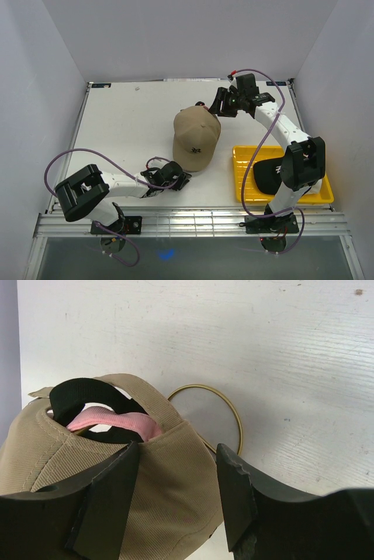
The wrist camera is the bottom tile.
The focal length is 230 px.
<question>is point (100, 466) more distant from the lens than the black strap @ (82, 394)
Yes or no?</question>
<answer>no</answer>
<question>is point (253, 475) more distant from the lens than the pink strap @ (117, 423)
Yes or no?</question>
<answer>no</answer>
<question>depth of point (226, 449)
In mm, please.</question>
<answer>roughly 129 millimetres</answer>
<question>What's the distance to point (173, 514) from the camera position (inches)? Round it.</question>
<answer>roughly 6 inches</answer>
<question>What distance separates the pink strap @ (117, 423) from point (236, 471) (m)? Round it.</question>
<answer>roughly 0.08 metres</answer>
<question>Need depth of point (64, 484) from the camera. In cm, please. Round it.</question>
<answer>roughly 8 centimetres</answer>
